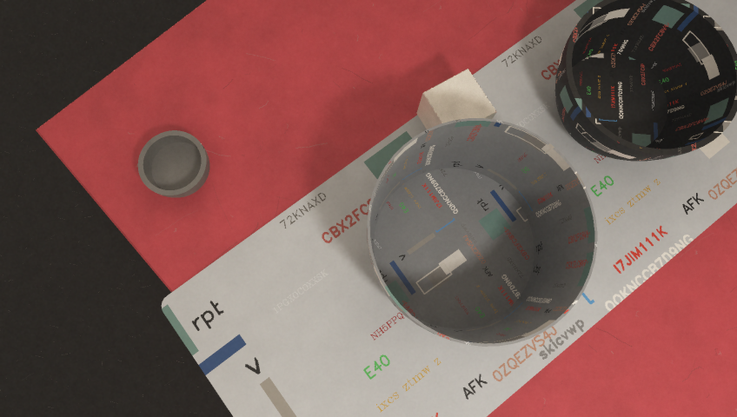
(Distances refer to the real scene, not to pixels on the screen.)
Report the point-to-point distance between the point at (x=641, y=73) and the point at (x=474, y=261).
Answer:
Roughly 0.243m.
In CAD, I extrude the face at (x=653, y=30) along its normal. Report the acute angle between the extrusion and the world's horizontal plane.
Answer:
Roughly 16 deg.
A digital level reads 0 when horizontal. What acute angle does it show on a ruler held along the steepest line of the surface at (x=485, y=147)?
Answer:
Roughly 87 deg.
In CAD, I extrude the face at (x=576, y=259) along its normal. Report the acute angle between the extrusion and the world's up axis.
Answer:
Roughly 89 deg.
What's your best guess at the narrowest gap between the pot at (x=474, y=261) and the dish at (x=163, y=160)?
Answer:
Roughly 0.152m.
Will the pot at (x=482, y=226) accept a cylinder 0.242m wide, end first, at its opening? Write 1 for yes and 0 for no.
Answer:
0
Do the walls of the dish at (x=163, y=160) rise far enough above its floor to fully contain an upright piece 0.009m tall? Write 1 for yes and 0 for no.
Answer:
1
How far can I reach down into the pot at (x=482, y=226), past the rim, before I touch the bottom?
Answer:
Roughly 0.099m.
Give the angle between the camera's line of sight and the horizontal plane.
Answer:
Roughly 78 deg.
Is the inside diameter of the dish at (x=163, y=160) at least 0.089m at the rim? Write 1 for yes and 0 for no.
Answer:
0
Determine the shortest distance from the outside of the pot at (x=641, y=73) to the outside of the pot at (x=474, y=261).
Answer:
Roughly 0.056m.
